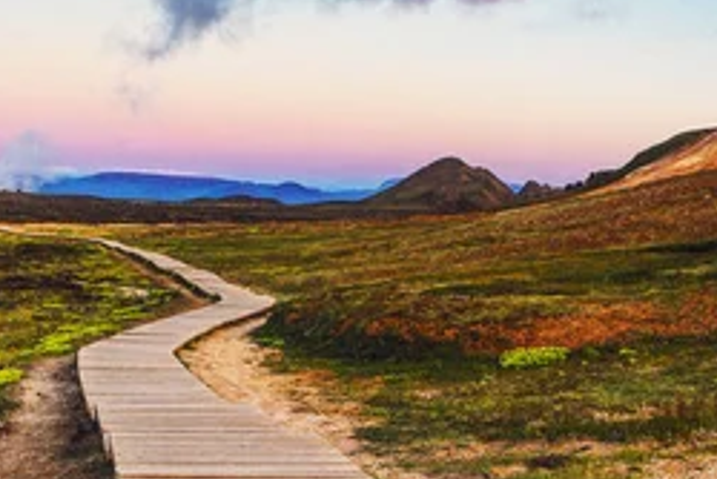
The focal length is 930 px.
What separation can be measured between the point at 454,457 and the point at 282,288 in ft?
107

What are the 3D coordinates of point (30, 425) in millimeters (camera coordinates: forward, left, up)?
(17481, 6334, -3605)

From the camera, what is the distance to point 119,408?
16701 mm

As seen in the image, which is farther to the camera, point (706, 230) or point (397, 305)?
point (706, 230)

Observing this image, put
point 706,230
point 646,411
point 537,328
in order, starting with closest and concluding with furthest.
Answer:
point 646,411 < point 537,328 < point 706,230

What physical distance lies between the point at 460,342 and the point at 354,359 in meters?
2.85

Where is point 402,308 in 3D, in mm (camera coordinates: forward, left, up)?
(26367, -1227, -1996)

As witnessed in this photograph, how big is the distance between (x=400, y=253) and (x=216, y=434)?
44.6 metres

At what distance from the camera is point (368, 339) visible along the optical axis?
24.8 m

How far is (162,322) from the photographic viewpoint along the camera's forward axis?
102ft

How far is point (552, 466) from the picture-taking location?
13907 mm

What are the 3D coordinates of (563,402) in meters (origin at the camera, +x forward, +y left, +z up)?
(17.46, -3.82, -3.09)

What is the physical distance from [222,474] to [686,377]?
10.4 m

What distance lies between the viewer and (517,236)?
183 feet

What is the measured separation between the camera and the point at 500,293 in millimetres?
29119

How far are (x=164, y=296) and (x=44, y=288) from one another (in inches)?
290

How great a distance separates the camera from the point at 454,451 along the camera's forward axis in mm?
15160

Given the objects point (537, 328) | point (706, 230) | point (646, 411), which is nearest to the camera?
point (646, 411)

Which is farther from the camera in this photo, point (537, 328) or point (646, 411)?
point (537, 328)

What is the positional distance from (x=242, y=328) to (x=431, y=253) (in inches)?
979

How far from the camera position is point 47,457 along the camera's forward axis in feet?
50.7

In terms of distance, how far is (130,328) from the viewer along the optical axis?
30258 mm
